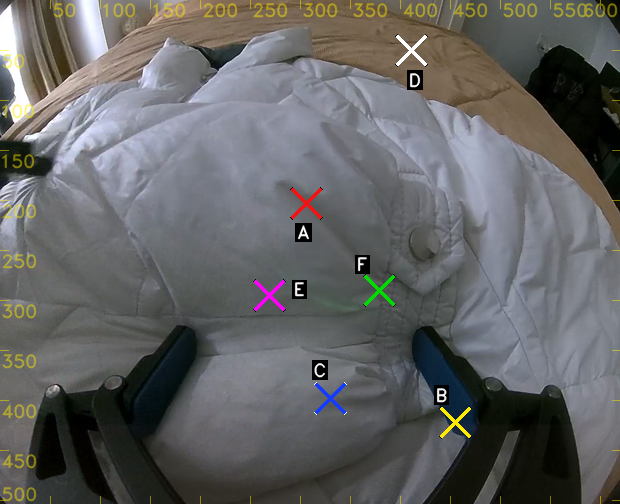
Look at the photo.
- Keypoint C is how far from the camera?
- 7.4 cm.
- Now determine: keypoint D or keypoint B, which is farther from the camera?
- Keypoint D.
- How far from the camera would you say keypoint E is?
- 8.8 cm.
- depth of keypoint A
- 8.7 cm.
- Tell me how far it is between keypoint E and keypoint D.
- 55.6 cm.
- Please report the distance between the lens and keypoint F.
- 9.6 cm.
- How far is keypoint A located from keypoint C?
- 6.7 cm.
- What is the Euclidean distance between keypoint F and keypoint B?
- 5.8 cm.
